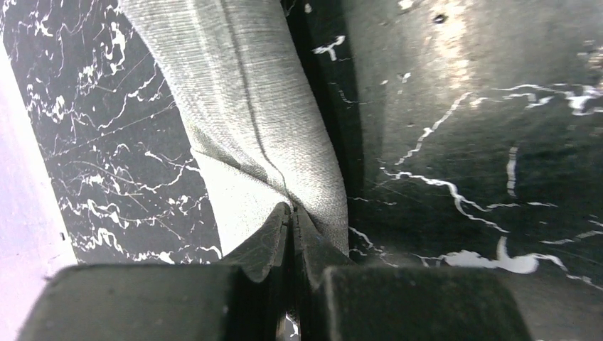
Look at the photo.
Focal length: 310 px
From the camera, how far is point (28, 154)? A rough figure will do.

roughly 50 cm

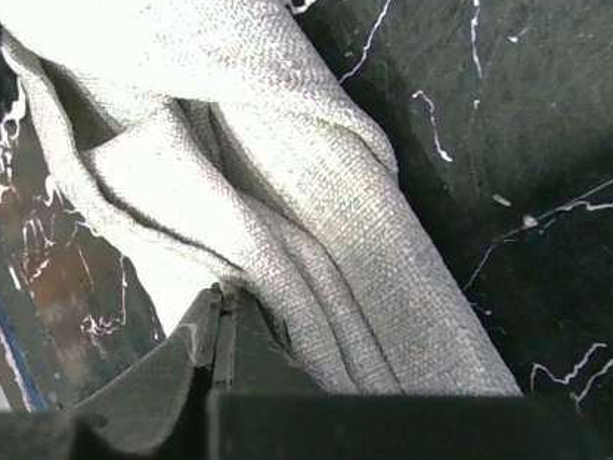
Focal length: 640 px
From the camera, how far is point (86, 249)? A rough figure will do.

roughly 23 cm

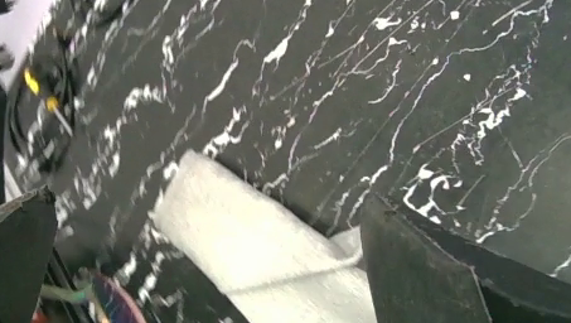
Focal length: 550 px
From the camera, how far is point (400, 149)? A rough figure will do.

roughly 42 cm

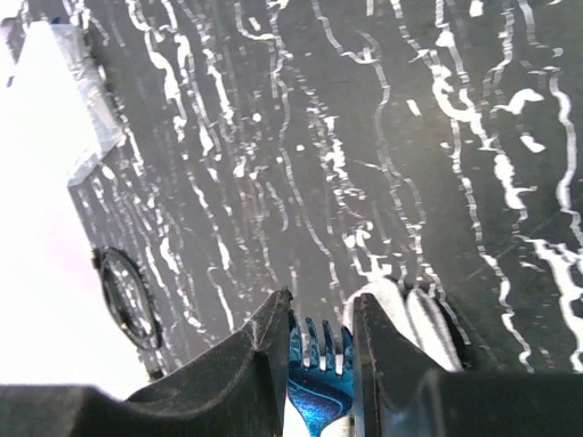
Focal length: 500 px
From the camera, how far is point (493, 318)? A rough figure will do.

roughly 27 cm

